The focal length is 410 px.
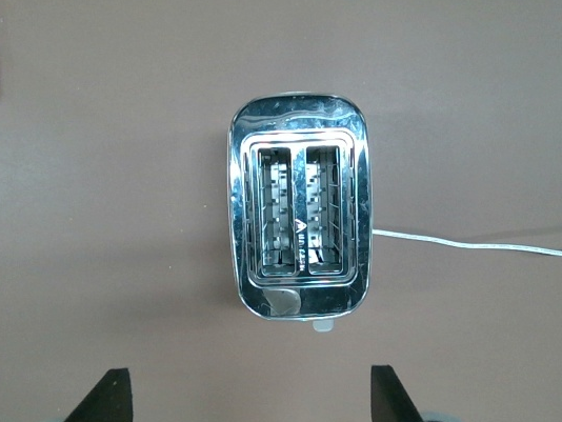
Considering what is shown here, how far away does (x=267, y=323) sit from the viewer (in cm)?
63.4

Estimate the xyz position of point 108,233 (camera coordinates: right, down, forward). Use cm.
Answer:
(-26.5, 3.4, 62.3)

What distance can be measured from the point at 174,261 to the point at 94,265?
12.6 centimetres

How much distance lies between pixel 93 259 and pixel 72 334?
0.13 m

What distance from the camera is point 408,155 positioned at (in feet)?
2.00

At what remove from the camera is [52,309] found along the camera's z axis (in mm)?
633

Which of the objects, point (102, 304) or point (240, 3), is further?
point (102, 304)

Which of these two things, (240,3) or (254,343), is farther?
(254,343)

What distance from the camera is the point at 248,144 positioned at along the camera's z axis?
435 millimetres

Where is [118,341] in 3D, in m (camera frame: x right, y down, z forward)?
(-0.259, 0.208, 0.637)

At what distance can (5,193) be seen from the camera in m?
0.62

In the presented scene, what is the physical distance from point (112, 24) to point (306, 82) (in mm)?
296

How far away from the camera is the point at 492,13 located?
1.941ft

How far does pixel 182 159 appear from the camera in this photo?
2.012 ft

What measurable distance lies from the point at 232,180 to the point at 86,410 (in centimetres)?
33.9

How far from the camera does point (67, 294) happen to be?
631 millimetres

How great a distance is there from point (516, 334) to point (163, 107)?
645 mm

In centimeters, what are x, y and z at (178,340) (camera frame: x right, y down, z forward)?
(-16.3, 20.6, 63.6)

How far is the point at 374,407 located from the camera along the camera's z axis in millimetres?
156

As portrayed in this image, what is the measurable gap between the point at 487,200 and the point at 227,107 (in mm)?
414

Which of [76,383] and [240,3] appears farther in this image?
[76,383]
